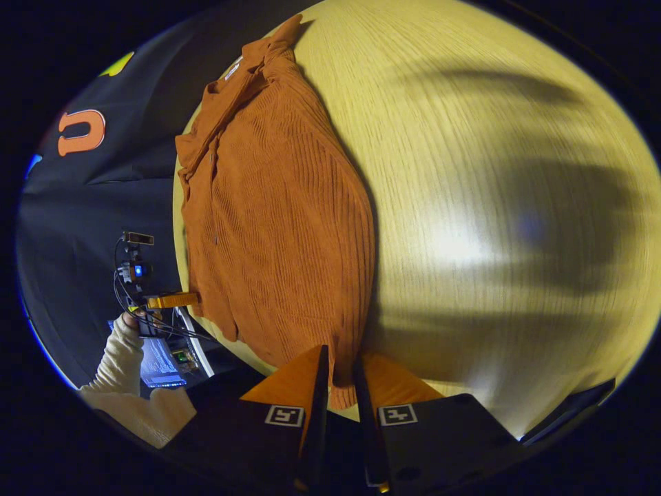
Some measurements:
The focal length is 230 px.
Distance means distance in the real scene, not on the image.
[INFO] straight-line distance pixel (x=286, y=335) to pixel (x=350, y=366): 0.078m.
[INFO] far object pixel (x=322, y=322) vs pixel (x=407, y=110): Pixel (x=322, y=322).
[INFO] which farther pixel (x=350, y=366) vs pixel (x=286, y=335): Pixel (x=286, y=335).
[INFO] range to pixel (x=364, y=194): 0.116m.
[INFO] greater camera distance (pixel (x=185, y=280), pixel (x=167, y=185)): Pixel (x=167, y=185).
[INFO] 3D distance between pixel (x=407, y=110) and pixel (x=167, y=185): 1.036m.
